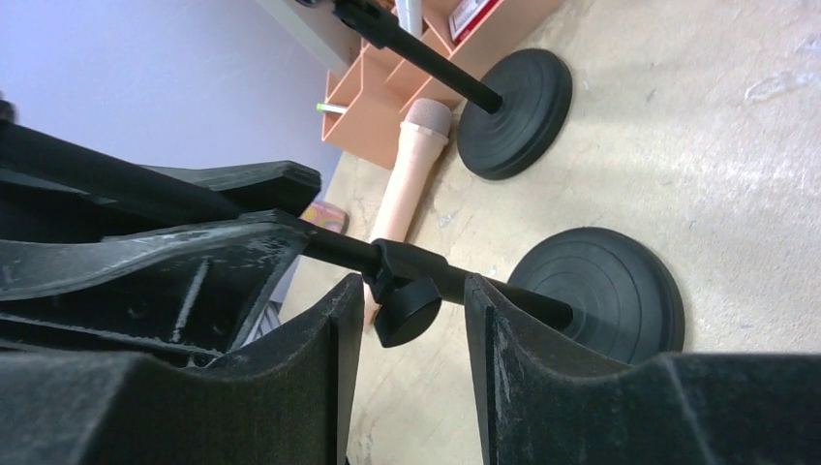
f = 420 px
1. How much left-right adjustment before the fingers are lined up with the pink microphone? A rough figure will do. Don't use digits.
right: one centimetre
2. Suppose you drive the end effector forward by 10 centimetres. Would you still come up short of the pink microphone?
yes
